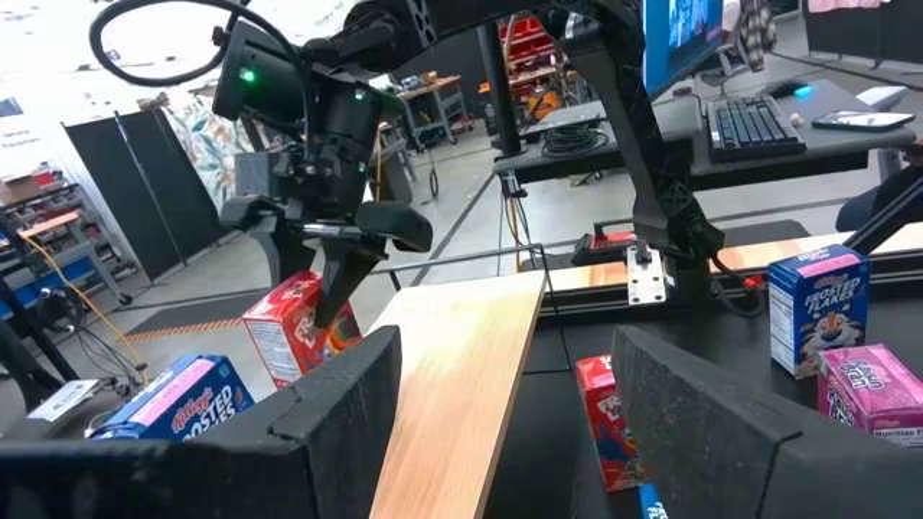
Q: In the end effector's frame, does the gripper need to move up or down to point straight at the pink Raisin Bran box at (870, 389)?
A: down
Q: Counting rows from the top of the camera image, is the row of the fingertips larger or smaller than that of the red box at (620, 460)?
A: smaller
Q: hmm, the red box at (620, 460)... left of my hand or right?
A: right
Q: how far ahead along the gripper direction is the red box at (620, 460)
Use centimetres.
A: 23.4 centimetres
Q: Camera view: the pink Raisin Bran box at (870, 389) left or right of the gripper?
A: right
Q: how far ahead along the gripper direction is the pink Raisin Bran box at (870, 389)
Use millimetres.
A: 163 millimetres
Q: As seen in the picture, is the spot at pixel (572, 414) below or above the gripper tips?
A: below
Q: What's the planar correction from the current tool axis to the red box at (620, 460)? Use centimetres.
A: right 12.7 centimetres; down 25.1 centimetres
